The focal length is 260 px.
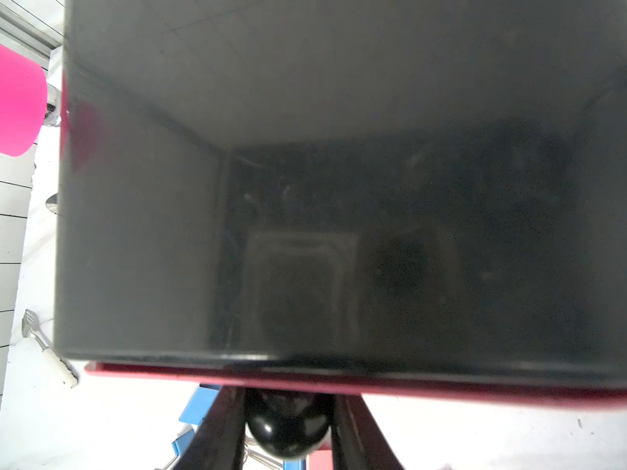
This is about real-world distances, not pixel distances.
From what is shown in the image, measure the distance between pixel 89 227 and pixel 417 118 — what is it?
0.100 m

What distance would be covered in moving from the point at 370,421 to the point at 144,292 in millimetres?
70

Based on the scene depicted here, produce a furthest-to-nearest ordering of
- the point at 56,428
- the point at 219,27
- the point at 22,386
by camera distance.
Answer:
the point at 22,386 → the point at 56,428 → the point at 219,27

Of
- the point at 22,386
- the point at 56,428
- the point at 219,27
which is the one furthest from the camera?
the point at 22,386

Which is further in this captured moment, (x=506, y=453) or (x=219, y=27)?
(x=506, y=453)

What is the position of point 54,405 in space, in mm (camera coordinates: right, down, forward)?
(-367, 226, 339)

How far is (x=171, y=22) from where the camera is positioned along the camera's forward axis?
3.06 inches

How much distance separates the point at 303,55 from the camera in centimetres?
6.3

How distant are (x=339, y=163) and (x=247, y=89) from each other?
0.032 meters

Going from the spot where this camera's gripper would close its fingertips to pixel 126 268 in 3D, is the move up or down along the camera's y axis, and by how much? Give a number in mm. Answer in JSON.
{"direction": "up", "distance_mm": 41}

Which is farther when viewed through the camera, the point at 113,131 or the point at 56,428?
the point at 56,428

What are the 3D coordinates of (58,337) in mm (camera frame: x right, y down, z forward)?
(-86, 33, 81)

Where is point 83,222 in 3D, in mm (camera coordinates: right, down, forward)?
(-77, -4, 82)

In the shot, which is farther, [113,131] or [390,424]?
[390,424]

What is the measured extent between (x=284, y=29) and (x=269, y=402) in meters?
0.093

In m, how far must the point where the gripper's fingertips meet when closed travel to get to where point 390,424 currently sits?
0.163

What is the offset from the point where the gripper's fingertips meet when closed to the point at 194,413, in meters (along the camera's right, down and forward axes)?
(-0.111, 0.116, 0.159)

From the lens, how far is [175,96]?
7.4cm

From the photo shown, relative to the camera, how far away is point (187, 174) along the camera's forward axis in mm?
70

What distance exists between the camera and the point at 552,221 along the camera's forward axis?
0.170ft

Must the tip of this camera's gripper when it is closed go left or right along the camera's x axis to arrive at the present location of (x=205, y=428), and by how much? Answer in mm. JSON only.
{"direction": "left", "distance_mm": 20}

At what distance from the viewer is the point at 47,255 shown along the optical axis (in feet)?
1.244

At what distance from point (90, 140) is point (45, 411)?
0.485m

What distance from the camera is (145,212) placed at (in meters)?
0.074

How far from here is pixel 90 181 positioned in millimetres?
83

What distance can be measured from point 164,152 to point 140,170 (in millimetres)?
10

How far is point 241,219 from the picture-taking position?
0.064 meters
